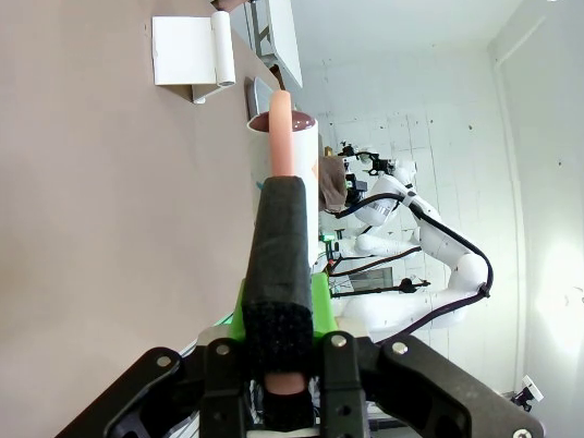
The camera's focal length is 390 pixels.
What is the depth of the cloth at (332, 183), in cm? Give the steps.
Real span ≈ 14.3 cm
Edges: (332, 156), (333, 209)
Span in pixels = sqrt((333 - 332)^2 + (209 - 156)^2) = 53 px
Depth = focal length * real span / span in pixels = 390 * 14.3 / 53 = 105.2 cm
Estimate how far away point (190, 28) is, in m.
0.51
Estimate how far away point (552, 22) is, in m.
2.09
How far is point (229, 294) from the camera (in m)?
0.67
